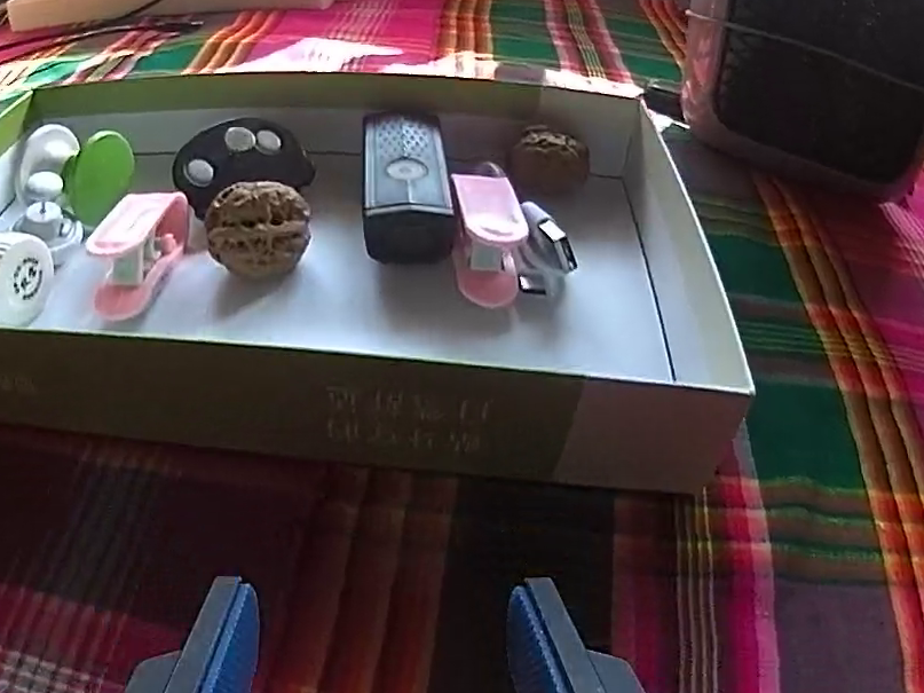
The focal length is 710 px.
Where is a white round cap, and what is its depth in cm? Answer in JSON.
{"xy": [7, 273], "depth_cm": 18.1}
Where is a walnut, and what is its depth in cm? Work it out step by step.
Position in the image: (259, 227)
Edges: (206, 234), (309, 230)
Size in the image = sqrt((309 - 206)**2 + (234 - 230)**2) = 103 px
Real size ~ 3.0 cm
Depth = focal length * real size / size in the image = 710 * 3.0 / 103 = 20.7 cm
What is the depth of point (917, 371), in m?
0.18
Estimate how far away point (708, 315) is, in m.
0.16
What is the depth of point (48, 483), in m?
0.16
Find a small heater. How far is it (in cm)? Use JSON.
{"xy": [823, 41], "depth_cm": 20.4}
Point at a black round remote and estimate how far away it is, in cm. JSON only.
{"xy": [242, 164], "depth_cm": 22.1}
